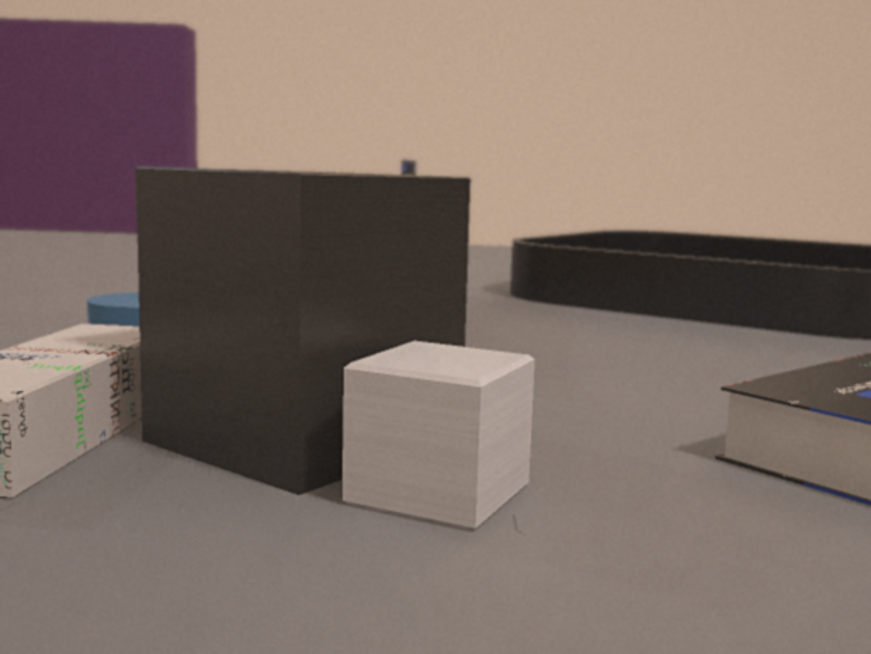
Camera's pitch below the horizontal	10 degrees
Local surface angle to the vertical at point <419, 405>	0 degrees
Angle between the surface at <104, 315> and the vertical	0 degrees
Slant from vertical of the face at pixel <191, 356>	0 degrees
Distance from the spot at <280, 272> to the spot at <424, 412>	48 mm
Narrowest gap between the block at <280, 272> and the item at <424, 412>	5 mm
